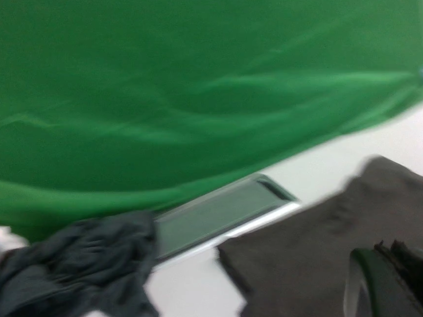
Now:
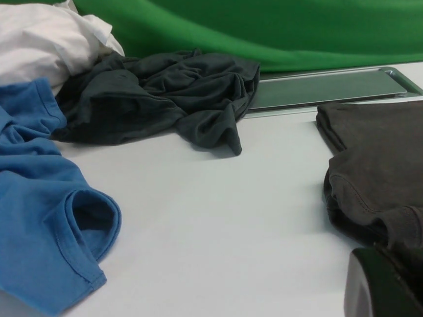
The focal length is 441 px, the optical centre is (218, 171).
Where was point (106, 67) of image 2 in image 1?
[12, 270]
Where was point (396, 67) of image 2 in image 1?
[264, 172]
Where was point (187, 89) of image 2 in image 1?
[94, 266]
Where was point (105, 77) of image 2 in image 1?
[15, 286]
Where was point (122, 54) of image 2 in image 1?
[24, 245]
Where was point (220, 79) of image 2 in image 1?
[121, 248]
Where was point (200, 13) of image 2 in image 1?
[86, 183]
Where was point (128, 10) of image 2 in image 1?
[17, 203]
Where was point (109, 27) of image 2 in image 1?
[4, 229]
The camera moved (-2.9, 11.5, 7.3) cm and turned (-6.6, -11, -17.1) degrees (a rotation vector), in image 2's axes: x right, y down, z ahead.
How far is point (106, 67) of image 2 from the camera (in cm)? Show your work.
Same point in image 1: (12, 270)
Lens distortion: small
With the camera's turn undone = (12, 270) rotated by (6.6, 11, 17.1) degrees = (98, 166)
Shift in y = 166 − 67 = 99 px
Pixels from centre = 166 − 171 = -5 px
Depth = (focal length × move down − pixels from centre × move ahead) / shift = (441 × 11.5 − (-5) × 7.3) / 99 = (5071.5 − (-36.5)) / 99 = 5108 / 99 = 51.6 cm
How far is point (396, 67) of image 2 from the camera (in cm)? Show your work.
Same point in image 1: (264, 172)
Lens distortion: small
With the camera's turn undone = (264, 172) rotated by (6.6, 11, 17.1) degrees = (357, 148)
Shift in y = 148 − 67 = 81 px
Pixels from centre = 148 − 171 = -23 px
Depth = (focal length × move down − pixels from centre × move ahead) / shift = (441 × 11.5 − (-23) × 7.3) / 81 = (5071.5 − (-167.9)) / 81 = 5239.4 / 81 = 64.7 cm
